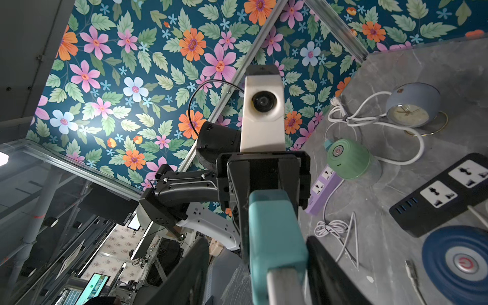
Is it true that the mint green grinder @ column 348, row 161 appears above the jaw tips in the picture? yes
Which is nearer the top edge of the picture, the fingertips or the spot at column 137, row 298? the fingertips
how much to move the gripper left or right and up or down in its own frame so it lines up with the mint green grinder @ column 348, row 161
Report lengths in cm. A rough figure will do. right: 21 centimeters, down: 11 centimeters
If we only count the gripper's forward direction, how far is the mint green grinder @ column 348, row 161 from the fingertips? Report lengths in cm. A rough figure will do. ~27 centimeters
